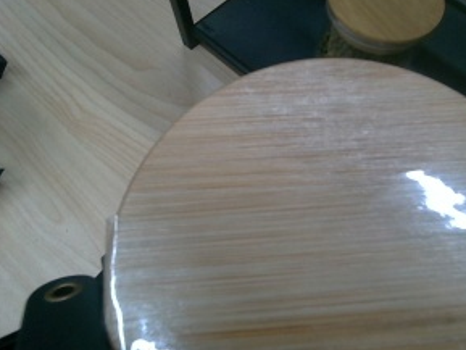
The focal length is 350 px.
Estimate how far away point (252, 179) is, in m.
0.068
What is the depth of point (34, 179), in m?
0.265
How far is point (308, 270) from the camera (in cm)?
6.3
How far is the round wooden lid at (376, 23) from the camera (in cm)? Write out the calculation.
Physical size ≈ 5.7 cm
Opposite edges: (332, 23), (437, 23)
Size in pixels = 437 - 332 = 105 px
Distance from the camera = focal length · physical size / size in pixels = 350 · 5.7 / 105 = 19.0 cm
